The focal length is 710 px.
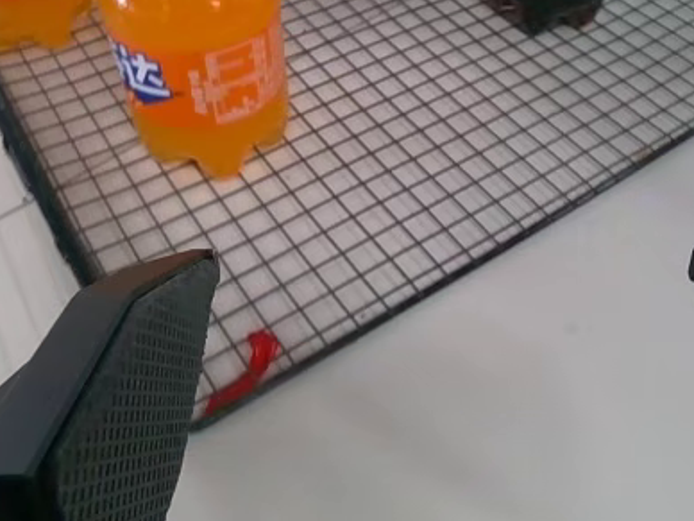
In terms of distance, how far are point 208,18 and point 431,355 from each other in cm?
13.4

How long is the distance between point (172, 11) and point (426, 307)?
0.131 metres

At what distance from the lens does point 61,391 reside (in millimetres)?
68

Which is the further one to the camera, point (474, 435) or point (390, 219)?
point (390, 219)

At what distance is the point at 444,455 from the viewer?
220 mm

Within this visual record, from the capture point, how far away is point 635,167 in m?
0.282

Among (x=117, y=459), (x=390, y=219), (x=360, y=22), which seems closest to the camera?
(x=117, y=459)

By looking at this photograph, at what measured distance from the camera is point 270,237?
0.269 meters

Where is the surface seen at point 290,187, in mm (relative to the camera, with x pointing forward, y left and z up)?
(283, 22, 30)

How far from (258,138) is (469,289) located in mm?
101

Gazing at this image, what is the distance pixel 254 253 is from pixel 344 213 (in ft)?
0.123

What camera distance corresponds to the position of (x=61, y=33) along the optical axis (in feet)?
1.080

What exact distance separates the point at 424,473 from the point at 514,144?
14.4 cm

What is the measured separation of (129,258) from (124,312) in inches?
7.63

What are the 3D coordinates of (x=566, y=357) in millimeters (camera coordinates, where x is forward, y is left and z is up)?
(237, -74, -33)

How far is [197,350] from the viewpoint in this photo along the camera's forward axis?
101 mm

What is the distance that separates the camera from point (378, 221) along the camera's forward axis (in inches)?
10.68

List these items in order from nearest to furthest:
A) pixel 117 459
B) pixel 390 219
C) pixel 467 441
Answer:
pixel 117 459, pixel 467 441, pixel 390 219

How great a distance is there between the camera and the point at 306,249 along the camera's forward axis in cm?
26.6

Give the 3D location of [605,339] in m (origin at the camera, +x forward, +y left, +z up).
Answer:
(0.240, -0.089, -0.027)

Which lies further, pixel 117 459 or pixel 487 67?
pixel 487 67

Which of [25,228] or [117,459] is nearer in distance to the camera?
[117,459]

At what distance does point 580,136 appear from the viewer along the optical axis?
0.963ft
